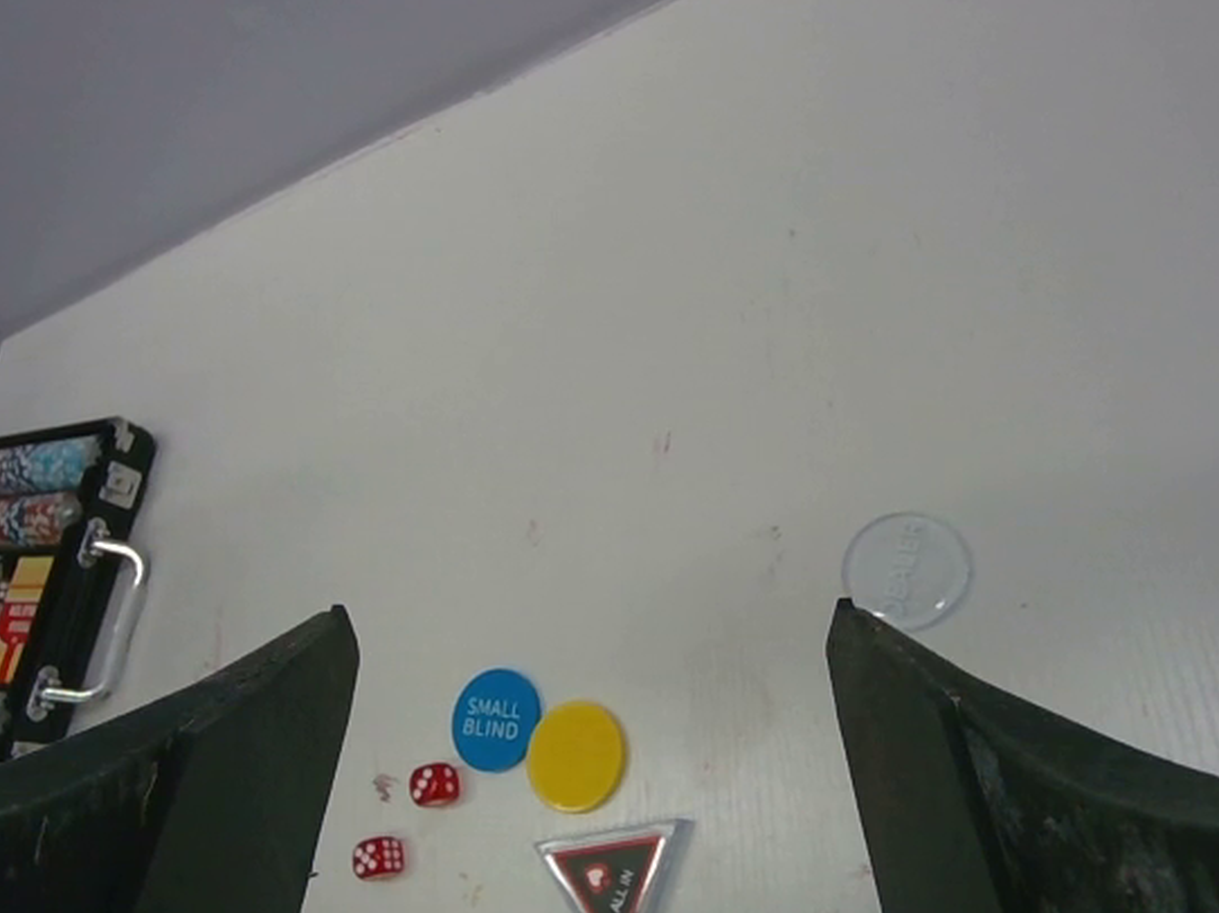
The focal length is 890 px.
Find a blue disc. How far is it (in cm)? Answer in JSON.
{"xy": [498, 709], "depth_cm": 43.3}
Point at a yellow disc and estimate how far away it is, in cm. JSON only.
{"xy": [579, 743], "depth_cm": 40.6}
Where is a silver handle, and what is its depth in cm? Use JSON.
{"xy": [48, 693], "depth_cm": 57.2}
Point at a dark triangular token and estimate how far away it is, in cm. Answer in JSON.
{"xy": [612, 873], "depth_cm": 37.1}
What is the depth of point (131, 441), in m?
0.644
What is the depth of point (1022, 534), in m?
0.349
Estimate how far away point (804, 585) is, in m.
0.385
